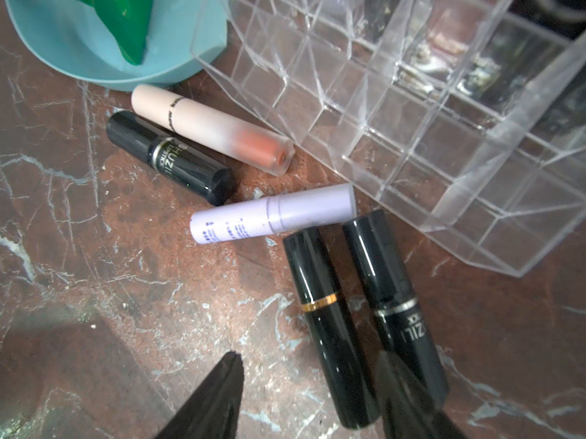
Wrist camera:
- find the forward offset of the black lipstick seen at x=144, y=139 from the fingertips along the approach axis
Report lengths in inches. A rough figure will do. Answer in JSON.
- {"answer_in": 3}
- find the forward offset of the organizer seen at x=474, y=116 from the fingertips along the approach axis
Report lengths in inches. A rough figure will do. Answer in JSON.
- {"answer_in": 2}
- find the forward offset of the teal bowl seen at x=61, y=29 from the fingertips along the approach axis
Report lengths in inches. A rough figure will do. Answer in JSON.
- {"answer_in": 5}
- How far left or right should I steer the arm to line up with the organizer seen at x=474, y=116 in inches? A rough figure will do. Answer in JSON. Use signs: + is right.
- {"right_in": 3}
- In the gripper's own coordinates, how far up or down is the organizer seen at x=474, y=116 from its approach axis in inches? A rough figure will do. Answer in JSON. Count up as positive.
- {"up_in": 3}
